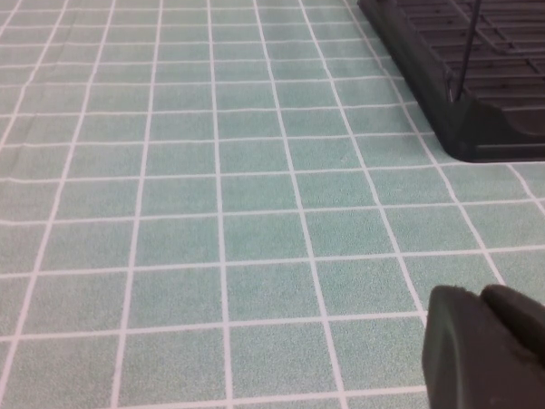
which of the surface at (508, 402) and the surface at (481, 314) does the camera see from farther away the surface at (481, 314)
Is the surface at (486, 321) in excess of 0.06 meters from the lens? Reply YES or NO. YES
What is the depth value of the surface at (520, 394)? 0.072 meters
The surface at (451, 298) — depth? 0.106 meters
Depth to the surface at (488, 305), please. 0.104 meters
Next, the distance between the surface at (488, 305) and the surface at (508, 402). 0.036 meters
How far away from the viewer does the surface at (486, 327) sit? 0.094 meters
The surface at (451, 298) from the surface at (486, 321), distance? 0.011 meters
